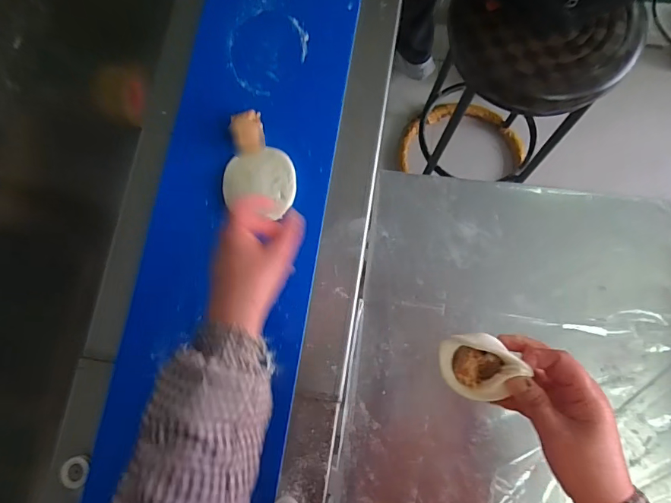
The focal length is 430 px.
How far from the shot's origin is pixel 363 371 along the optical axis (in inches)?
19.69

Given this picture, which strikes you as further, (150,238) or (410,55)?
(410,55)

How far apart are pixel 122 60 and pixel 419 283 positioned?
76.5cm

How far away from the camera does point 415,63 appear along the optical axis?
1.329m

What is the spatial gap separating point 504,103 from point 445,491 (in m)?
0.623

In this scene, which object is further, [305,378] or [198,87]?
[198,87]

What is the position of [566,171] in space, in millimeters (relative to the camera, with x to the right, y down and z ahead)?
(704, -245, 1316)

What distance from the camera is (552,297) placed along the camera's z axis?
50.4 cm

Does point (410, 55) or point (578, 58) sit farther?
point (410, 55)

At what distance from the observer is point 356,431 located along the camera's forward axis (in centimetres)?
48.6

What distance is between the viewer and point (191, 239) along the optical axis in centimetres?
49.4

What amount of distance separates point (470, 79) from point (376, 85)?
32.4cm

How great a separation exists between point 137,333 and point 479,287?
0.395m

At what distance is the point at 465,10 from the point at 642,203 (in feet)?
1.439

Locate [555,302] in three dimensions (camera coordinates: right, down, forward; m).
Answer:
(0.255, 0.060, 0.502)

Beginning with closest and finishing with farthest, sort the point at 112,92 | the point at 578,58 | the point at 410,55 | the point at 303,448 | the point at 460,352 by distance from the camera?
the point at 460,352 → the point at 303,448 → the point at 578,58 → the point at 112,92 → the point at 410,55

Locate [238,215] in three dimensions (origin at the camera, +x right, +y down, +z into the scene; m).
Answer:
(-0.086, -0.032, 0.376)

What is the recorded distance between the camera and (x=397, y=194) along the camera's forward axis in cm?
53.8

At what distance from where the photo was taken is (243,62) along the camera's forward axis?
1.791ft

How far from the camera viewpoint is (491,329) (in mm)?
504

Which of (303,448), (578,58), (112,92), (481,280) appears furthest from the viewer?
(112,92)

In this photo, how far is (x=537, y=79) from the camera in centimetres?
71.6

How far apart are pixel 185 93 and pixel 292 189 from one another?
0.636ft
